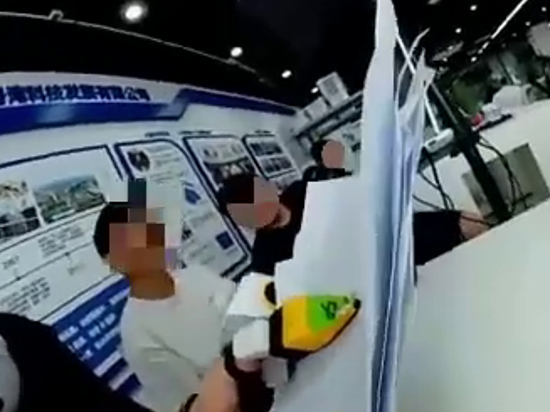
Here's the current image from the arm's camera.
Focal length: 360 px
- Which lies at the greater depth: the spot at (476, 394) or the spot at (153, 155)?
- The spot at (153, 155)
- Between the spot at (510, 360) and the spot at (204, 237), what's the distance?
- 2353mm
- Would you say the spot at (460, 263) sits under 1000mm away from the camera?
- Yes
